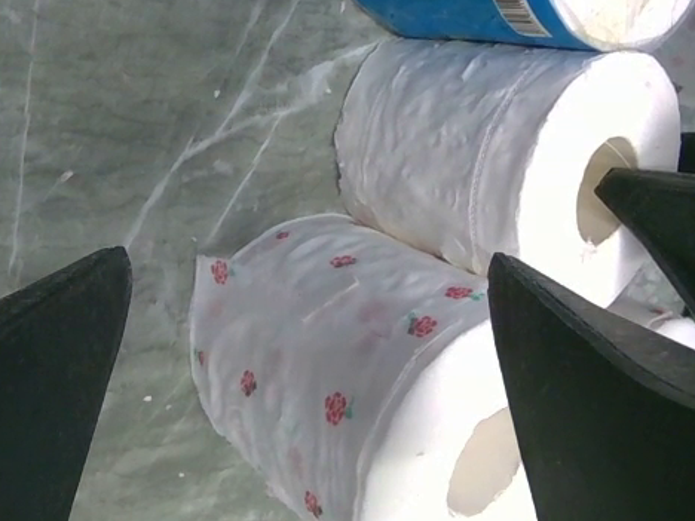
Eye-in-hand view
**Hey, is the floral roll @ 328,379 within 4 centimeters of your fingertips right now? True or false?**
False.

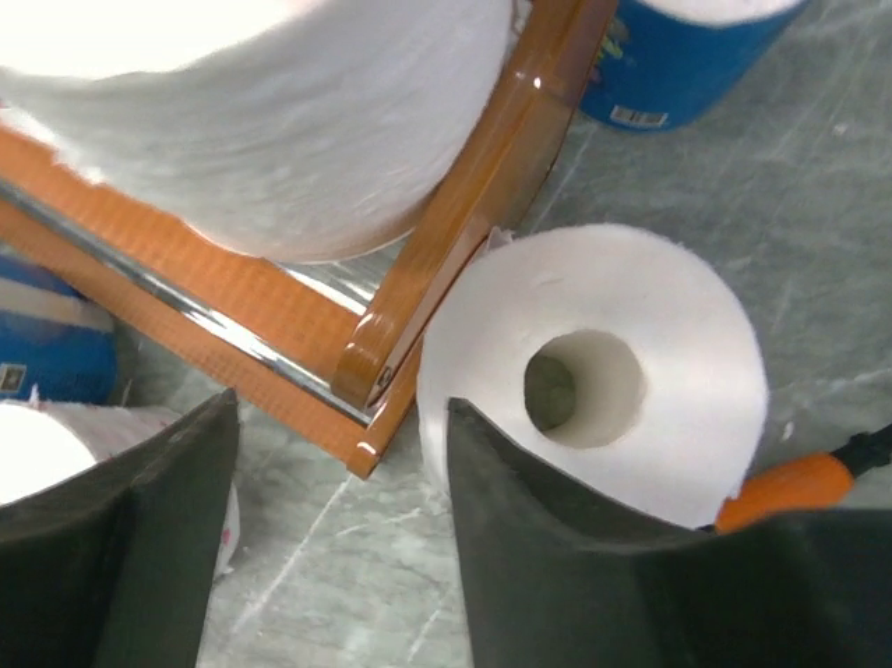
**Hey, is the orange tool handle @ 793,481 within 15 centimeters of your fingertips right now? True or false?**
False.

